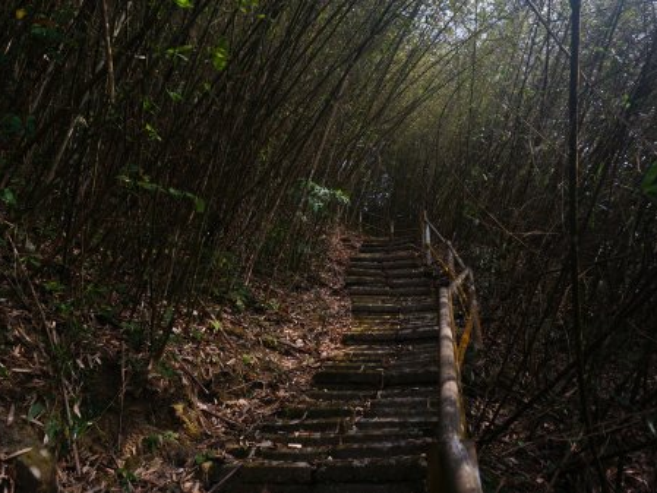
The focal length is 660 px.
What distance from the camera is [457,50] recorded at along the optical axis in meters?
7.46

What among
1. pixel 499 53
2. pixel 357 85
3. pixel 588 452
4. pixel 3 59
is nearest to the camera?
pixel 3 59

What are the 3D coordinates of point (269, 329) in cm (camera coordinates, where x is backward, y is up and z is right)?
(-519, -66, -46)

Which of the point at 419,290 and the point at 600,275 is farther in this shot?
the point at 419,290

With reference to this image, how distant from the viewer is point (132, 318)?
11.3 feet

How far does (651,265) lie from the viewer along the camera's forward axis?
271cm

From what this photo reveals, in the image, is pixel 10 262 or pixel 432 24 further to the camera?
pixel 432 24

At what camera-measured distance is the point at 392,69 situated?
7798 mm

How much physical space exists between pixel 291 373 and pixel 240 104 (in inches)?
74.8

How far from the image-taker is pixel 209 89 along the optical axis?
3112mm

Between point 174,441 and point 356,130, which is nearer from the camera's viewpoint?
point 174,441

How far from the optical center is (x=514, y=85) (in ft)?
20.6

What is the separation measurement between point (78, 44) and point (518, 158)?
429 centimetres

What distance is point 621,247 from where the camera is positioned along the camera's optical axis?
3106mm

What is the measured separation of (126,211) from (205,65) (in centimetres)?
88

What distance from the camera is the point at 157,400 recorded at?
3.26 meters

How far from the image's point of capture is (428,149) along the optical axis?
10486mm

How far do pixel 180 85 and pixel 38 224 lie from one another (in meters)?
0.99

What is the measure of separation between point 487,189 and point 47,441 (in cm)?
515

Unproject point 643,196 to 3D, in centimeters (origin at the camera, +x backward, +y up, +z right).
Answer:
(-288, 21, 135)

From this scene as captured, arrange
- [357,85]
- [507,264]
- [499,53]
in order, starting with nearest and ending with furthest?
[507,264] → [357,85] → [499,53]

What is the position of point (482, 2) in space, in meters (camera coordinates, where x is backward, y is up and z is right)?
(-6.44, 2.37, 1.49)

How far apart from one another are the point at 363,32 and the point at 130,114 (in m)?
2.75
